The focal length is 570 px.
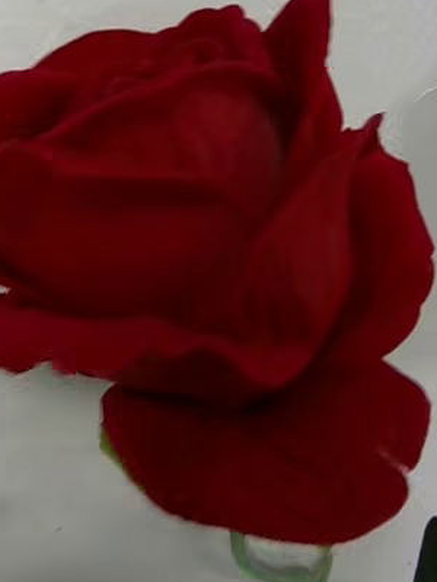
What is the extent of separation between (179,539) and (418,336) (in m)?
0.081

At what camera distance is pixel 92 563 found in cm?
14.7

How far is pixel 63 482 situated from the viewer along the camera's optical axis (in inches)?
5.53

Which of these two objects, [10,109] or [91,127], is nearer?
[91,127]

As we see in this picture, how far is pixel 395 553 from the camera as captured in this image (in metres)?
0.168

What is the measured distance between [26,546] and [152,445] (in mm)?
76

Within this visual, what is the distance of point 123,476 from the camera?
14.4 centimetres

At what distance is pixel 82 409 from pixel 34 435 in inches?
0.51

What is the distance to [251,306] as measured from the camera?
0.074 meters

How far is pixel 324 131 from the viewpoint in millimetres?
79

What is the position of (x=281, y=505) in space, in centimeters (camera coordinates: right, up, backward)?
(0.8, -2.9, -8.0)

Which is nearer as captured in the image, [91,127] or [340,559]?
[91,127]

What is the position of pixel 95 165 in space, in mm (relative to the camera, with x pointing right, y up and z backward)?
(-15, 15, -68)

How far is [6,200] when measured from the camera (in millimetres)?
70

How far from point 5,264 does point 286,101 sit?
4.5 centimetres

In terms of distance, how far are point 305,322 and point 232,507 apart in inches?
1.06

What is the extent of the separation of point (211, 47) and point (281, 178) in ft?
0.084

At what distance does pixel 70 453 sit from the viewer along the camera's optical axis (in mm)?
139

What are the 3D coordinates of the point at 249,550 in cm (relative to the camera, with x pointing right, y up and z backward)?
(0.8, -6.9, -15.6)

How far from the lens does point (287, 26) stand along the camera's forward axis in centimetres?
8.6

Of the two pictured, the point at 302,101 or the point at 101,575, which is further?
the point at 101,575

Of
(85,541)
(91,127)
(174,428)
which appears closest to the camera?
(91,127)

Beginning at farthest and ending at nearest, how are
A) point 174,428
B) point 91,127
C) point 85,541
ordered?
1. point 85,541
2. point 174,428
3. point 91,127
